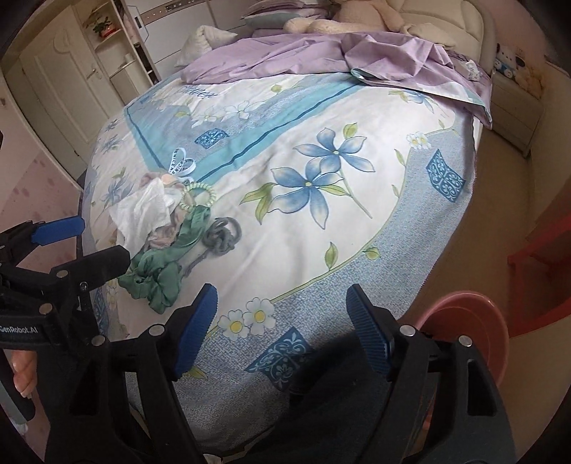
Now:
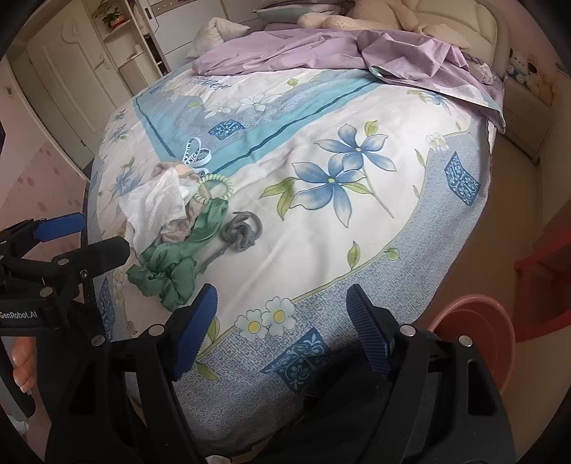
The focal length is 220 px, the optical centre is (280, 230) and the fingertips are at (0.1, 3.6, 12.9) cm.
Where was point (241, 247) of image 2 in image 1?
[221, 251]
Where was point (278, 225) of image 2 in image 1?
[257, 229]
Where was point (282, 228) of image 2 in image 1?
[260, 232]
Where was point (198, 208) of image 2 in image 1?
[183, 215]
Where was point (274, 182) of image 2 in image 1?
[254, 188]
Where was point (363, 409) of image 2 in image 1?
[341, 405]
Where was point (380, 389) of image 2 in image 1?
[359, 386]
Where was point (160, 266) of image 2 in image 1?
[147, 270]
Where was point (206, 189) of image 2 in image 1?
[190, 197]
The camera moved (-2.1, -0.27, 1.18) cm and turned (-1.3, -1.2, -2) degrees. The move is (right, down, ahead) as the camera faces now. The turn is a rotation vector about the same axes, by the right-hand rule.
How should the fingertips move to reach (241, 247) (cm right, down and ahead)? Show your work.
Match in image 1: (221, 251)
Lens distortion: small
With the camera's turn undone = (221, 251) rotated by (1.3, 1.2, 2) degrees = (225, 244)
Parallax in x = 225 - 241 = -16 px
Pixels from centre = 225 - 280 = -55 px
Depth = (focal length · move right - pixels from centre · move ahead) / parallax = (220 · (-2.1) - (-55) · 1.18) / (-16) = (-462 - (-64.9)) / (-16) = -397.1 / (-16) = 24.8 cm
Right of the camera = (x - centre x) · depth / focal length = (241 - 280) · 24.8 / 220 = -4.4 cm
Down from the camera = (y - centre y) · depth / focal length = (247 - 230) · 24.8 / 220 = 1.9 cm
From the fingertips = (right, down, depth) - fingertips = (-4.4, 1.9, 24.8) - (0.1, 3.6, 12.9) = (-4.5, -1.7, 11.9) cm
Between the fingers? no
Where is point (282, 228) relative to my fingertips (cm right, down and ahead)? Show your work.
Match in image 1: (260, 232)
Lens distortion: small
With the camera's turn undone = (260, 232) rotated by (1.3, 1.2, 2) degrees = (265, 226)
Parallax in x = 265 - 282 = -17 px
Pixels from centre = 265 - 280 = -15 px
Depth = (focal length · move right - pixels from centre · move ahead) / parallax = (220 · (-2.1) - (-15) · 1.18) / (-17) = (-462 - (-17.7)) / (-17) = -444.3 / (-17) = 26.1 cm
Right of the camera = (x - centre x) · depth / focal length = (282 - 280) · 26.1 / 220 = 0.2 cm
Down from the camera = (y - centre y) · depth / focal length = (228 - 230) · 26.1 / 220 = -0.2 cm
From the fingertips = (right, down, depth) - fingertips = (0.2, -0.2, 26.1) - (0.1, 3.6, 12.9) = (0.1, -3.8, 13.2) cm
Between the fingers? no
